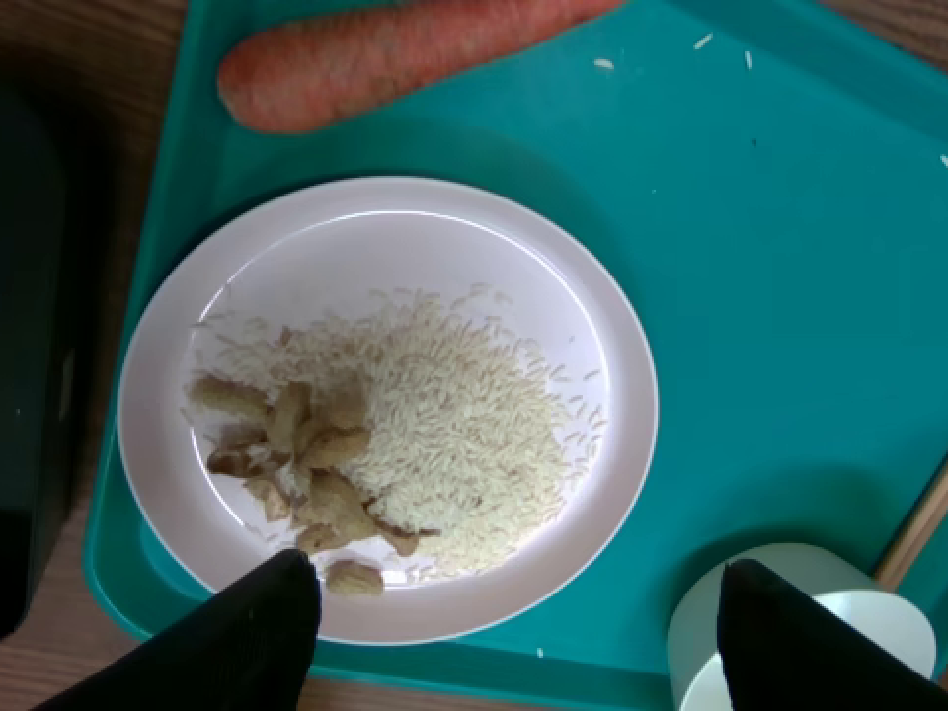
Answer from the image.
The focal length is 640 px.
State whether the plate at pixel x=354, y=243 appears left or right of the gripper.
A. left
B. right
A
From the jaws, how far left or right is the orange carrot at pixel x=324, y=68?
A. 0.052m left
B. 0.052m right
A
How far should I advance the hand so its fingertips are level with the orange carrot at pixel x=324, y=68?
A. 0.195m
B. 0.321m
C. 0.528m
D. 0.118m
D
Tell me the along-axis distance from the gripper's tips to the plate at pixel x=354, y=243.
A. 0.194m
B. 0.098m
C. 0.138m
C
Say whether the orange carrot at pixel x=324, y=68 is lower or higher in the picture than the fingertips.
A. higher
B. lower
A
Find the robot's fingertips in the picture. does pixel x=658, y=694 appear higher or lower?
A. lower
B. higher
A
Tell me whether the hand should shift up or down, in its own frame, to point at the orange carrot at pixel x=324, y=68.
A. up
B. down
A
